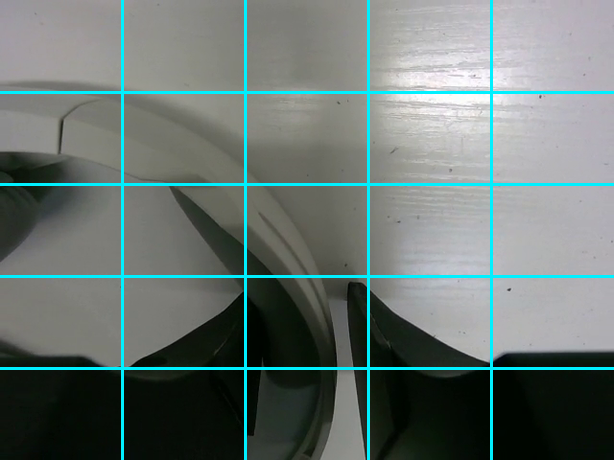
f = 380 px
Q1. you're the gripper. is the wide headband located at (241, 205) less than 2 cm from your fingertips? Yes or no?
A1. no

